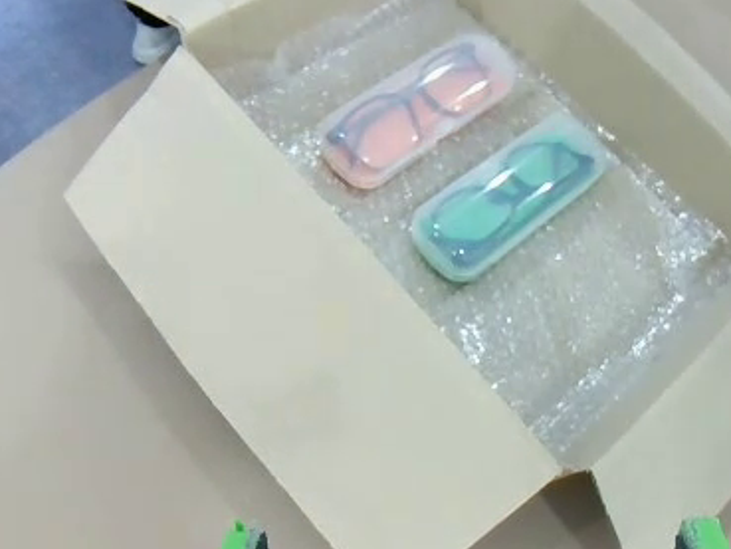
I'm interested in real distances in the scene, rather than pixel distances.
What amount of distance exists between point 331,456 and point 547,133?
0.302 meters

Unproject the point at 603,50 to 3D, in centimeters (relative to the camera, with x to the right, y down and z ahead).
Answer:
(17.3, -17.0, 49.9)

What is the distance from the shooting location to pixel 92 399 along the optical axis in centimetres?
44.0

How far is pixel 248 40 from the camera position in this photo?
0.487 metres

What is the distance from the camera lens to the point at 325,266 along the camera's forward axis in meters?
0.393

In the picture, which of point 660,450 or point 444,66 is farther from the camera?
point 444,66

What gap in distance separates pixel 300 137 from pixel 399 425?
0.763 feet

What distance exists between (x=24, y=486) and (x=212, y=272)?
0.614 ft

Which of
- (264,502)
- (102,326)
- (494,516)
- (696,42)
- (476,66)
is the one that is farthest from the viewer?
(696,42)

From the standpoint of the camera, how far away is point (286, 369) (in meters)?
0.397

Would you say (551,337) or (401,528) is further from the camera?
(551,337)

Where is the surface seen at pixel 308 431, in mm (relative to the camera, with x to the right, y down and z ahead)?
(-33, 86, 391)

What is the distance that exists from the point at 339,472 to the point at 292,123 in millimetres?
256

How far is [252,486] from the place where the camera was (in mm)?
429

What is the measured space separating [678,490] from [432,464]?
15.1 cm

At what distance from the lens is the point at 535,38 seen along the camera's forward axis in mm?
543

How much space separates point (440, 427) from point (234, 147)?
0.653ft

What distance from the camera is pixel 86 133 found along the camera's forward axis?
0.516m

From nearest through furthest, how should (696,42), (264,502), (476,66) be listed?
(264,502) → (476,66) → (696,42)

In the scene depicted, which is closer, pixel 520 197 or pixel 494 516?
pixel 494 516

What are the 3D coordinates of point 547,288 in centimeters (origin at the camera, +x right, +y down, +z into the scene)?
(12.6, 0.9, 48.9)

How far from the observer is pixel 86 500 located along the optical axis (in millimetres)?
415

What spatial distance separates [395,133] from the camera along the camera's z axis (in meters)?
0.505
